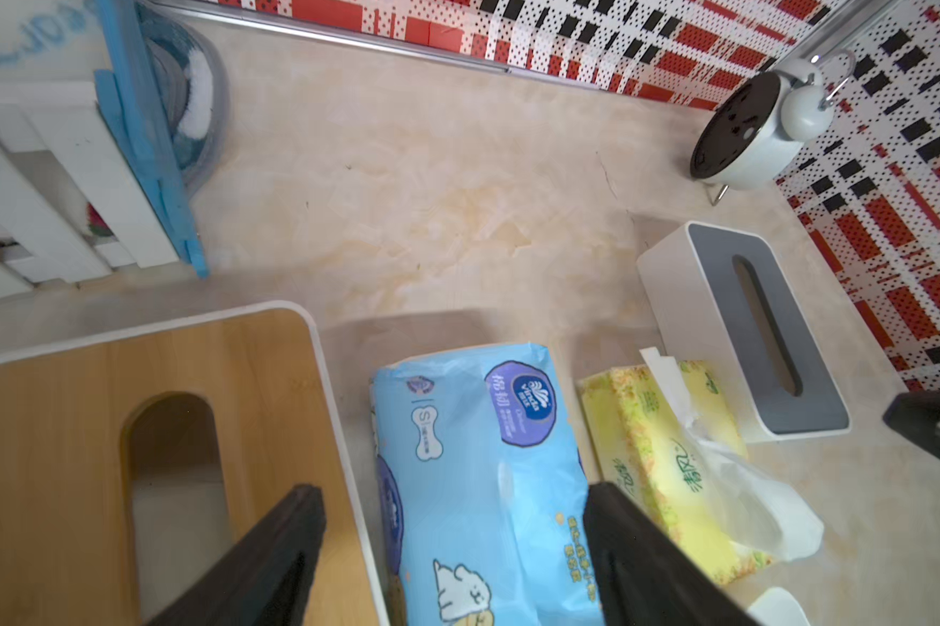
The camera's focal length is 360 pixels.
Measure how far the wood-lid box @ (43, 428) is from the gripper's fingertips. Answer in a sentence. The wood-lid box @ (43, 428) is located 5.7 inches from the end effector's fingertips.
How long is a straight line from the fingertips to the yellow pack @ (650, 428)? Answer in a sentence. Right now, the yellow pack @ (650, 428) is 7.2 inches from the gripper tips.
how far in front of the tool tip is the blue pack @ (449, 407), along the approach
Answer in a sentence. The remaining forward travel before the fingers are even with the blue pack @ (449, 407) is 3.0 inches.
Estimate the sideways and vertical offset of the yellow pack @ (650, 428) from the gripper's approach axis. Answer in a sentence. Aligning the claw with the yellow pack @ (650, 428) in the gripper frame takes 4.9 inches right and 3.2 inches down.
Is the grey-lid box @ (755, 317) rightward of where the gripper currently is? yes
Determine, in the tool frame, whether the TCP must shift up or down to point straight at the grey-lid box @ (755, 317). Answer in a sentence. In gripper coordinates, the vertical direction toward the grey-lid box @ (755, 317) is down.
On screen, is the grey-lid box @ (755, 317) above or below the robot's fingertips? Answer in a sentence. In the photo, the grey-lid box @ (755, 317) is above the robot's fingertips.
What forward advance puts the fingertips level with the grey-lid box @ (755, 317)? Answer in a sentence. Only counting the approach direction, the grey-lid box @ (755, 317) is forward of the fingertip plane by 8.3 inches.
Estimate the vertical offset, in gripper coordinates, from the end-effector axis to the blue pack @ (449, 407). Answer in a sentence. The TCP, moving up or down in the gripper's own frame to center on the blue pack @ (449, 407), needs to go 1.5 inches down.
